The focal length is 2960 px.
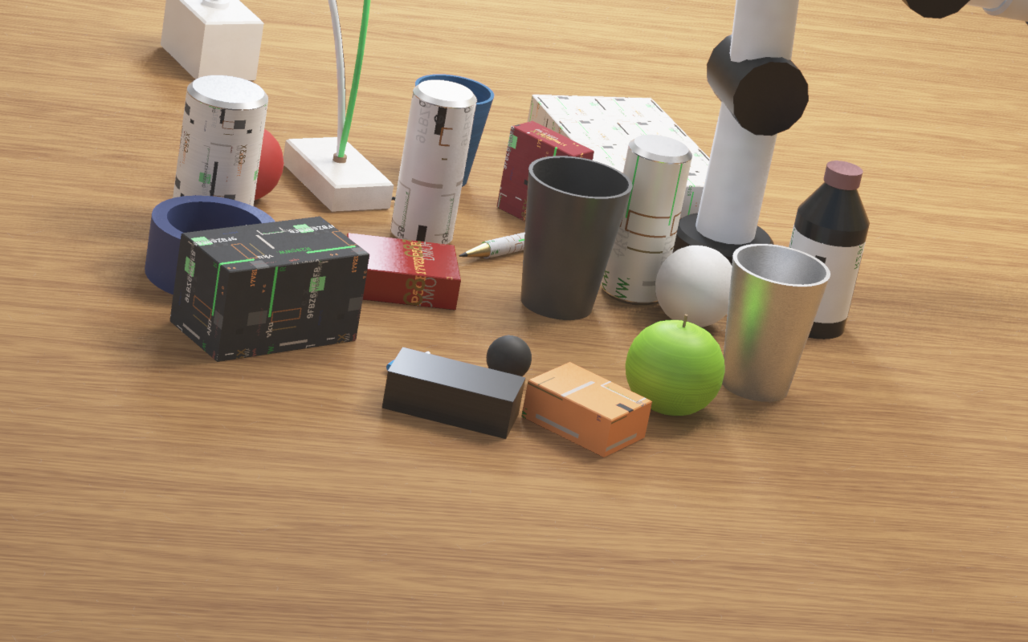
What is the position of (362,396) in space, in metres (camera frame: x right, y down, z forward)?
(-0.113, 0.056, 2.203)

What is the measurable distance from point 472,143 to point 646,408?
18.11 inches

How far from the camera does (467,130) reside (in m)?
2.433

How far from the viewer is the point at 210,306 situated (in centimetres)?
221.1

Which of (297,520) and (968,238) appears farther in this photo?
(968,238)

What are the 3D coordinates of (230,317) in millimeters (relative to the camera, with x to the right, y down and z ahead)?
(-211, -3, 2202)

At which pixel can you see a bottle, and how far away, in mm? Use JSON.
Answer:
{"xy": [834, 241], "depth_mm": 2402}

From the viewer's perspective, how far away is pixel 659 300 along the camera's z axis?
240.2 centimetres

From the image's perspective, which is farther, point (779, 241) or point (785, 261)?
point (779, 241)

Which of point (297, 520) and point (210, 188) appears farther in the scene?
point (210, 188)

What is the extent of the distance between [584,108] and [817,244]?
0.361m

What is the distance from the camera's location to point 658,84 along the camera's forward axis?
2935 millimetres

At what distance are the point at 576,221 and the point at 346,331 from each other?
20.8 cm

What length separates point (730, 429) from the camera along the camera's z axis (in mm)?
2257

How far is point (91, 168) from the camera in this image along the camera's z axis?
250.6 cm

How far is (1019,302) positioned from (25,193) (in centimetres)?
86.0

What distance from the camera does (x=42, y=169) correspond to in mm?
2486

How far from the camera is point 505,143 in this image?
272.1cm
